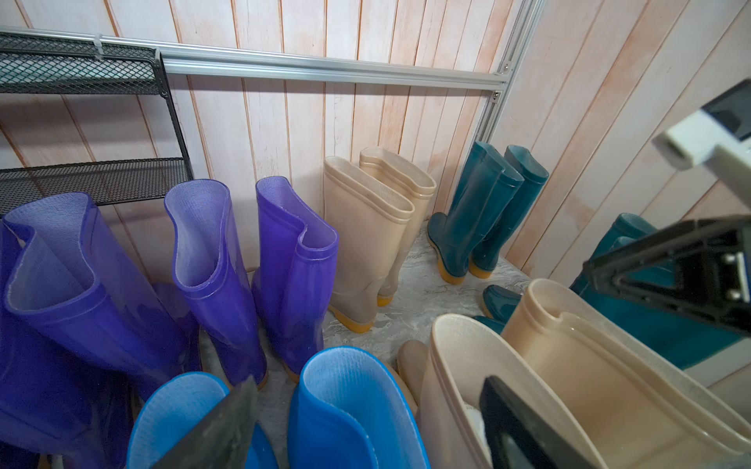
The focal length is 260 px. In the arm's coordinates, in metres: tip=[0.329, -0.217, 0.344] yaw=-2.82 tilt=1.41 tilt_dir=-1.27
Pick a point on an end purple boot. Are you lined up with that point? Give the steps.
End purple boot: pixel (90, 303)
Going straight down, the gripper lands at: (353, 463)
Gap right in the image ≈ -0.190 m
Gap up in the image ≈ 0.077 m
Image right, in the arm's axes = (cos(yaw), sin(yaw)) = (cos(-2.82), sin(-2.82)) = (-0.949, -0.316)
Image up, in the arm's axes = (-sin(yaw), cos(yaw)) = (0.316, -0.949)
Move = gap right × image right + gap up × image up = -0.190 × (-0.949, -0.316) + 0.077 × (0.316, -0.949) = (0.205, -0.013) m
New position = tip + move = (0.329, -0.217) + (0.205, -0.013) = (0.534, -0.230) m
Length of the move = √(0.205² + (-0.013)²) = 0.205 m
Lined up (within 0.02 m)? 0.205 ≥ 0.02, so no
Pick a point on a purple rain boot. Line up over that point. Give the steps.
Purple rain boot: pixel (295, 272)
Going straight down, the gripper lands at: (353, 463)
Gap right in the image ≈ -0.065 m
Gap up in the image ≈ 0.151 m
Image right, in the arm's axes = (cos(yaw), sin(yaw)) = (cos(-2.82), sin(-2.82)) = (-0.949, -0.316)
Image up, in the arm's axes = (-sin(yaw), cos(yaw)) = (0.316, -0.949)
Move = gap right × image right + gap up × image up = -0.065 × (-0.949, -0.316) + 0.151 × (0.316, -0.949) = (0.109, -0.123) m
New position = tip + move = (0.329, -0.217) + (0.109, -0.123) = (0.438, -0.340) m
Length of the move = √(0.109² + (-0.123)²) = 0.164 m
Lined up before moving (within 0.02 m)? 0.164 ≥ 0.02, so no
